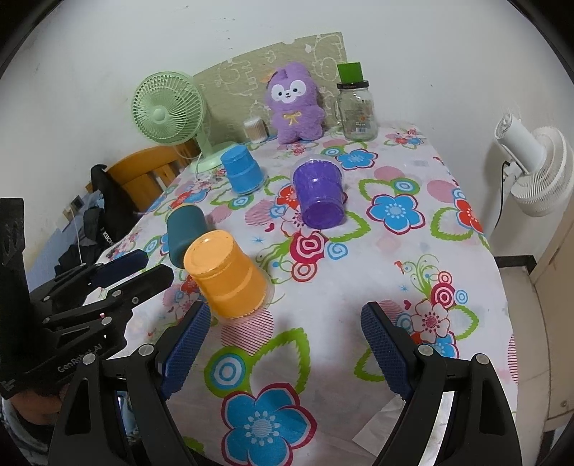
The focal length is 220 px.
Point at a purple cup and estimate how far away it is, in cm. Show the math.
Position in the image: (318, 180)
Edges: (297, 199), (342, 187)
Apparent size = √((342 − 297)² + (199 − 187)²) = 47 px
Real size ≈ 5.9 cm
Depth = focal length × real size / apparent size = 220 × 5.9 / 47 = 27.6 cm
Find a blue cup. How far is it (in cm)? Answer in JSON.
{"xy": [246, 177], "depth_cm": 37.6}
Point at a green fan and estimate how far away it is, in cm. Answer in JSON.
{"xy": [168, 107], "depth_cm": 39.8}
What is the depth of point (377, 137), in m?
0.443
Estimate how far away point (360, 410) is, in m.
0.132
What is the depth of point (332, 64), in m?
0.427
